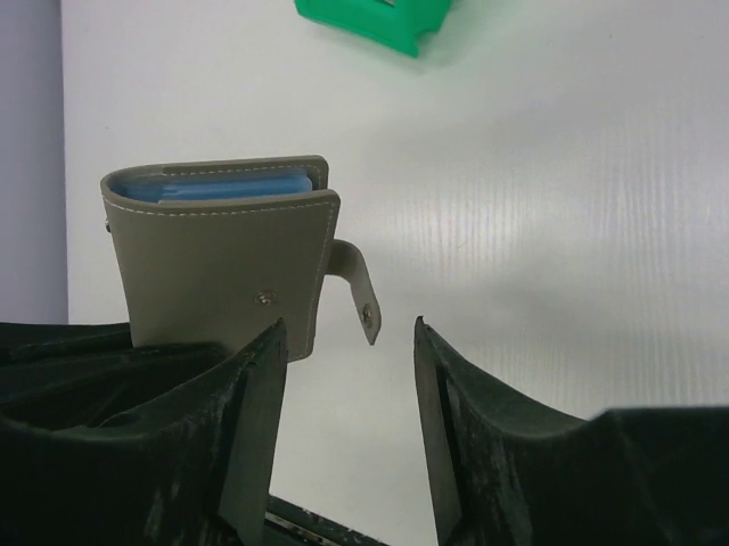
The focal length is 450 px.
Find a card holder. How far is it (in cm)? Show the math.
Pixel: (216, 266)
Endpoints: (120, 269), (361, 255)
Apparent span = sqrt((361 - 120)^2 + (269 - 255)^2) = 241 px
Actual span ≈ 9.2 cm
Distance = focal length * actual span / apparent span = 450 * 9.2 / 241 = 17.2 cm
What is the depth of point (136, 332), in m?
0.17
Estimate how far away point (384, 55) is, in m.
0.34
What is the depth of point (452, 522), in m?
0.09
